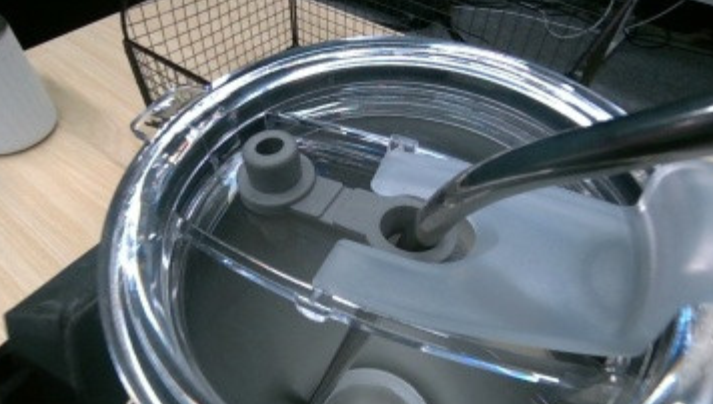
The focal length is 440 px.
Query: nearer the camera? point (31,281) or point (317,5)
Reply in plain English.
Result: Looks like point (31,281).
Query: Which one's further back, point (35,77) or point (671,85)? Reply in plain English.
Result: Probably point (671,85).
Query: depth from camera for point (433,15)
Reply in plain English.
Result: Estimated at 186.3cm.
